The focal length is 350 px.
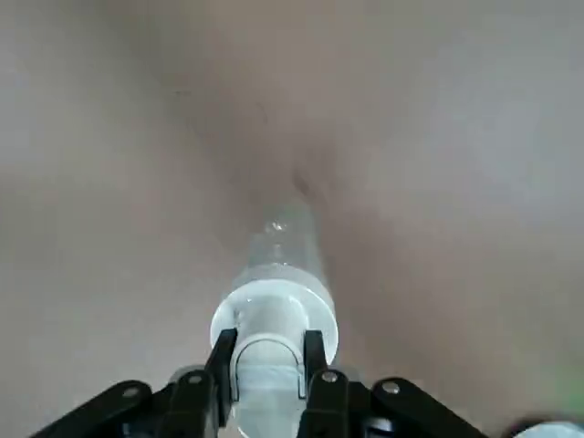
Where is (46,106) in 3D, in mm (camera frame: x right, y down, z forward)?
(-311, -144, 442)

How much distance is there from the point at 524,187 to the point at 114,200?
0.525 metres

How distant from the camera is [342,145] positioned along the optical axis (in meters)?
0.443

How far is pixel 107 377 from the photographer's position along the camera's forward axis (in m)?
0.487

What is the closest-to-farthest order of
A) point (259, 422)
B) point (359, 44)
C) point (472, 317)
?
point (259, 422) < point (359, 44) < point (472, 317)

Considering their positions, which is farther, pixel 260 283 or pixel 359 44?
pixel 359 44

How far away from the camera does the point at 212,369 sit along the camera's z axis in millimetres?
118

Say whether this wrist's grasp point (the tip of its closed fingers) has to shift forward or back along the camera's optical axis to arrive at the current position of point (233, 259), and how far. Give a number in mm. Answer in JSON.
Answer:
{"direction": "forward", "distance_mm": 308}

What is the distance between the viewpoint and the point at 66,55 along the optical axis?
1.425ft

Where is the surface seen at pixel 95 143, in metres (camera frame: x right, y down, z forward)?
(-0.252, -0.098, 0.447)

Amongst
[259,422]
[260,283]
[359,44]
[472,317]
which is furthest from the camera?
[472,317]

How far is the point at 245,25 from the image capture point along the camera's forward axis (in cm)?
42.7

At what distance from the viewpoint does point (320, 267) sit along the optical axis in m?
0.449

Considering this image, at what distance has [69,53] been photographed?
43.4 centimetres

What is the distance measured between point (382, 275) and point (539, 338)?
230 mm

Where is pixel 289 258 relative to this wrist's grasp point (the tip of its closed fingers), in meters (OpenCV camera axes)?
(0.007, -0.035, 0.031)

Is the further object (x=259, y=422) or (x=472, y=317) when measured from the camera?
(x=472, y=317)

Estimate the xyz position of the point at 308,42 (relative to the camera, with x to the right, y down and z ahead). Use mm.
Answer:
(19, -217, 428)

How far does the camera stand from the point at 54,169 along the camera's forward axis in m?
0.452

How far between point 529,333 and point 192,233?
0.467 meters

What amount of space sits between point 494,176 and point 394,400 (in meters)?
0.428

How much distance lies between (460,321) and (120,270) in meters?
0.457

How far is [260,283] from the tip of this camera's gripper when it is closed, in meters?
0.027

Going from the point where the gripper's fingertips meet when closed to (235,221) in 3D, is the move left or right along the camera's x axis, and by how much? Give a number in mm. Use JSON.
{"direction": "left", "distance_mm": 65}

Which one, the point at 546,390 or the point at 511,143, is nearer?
the point at 511,143

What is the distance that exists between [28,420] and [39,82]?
461 mm

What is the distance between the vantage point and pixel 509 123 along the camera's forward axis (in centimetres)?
43.6
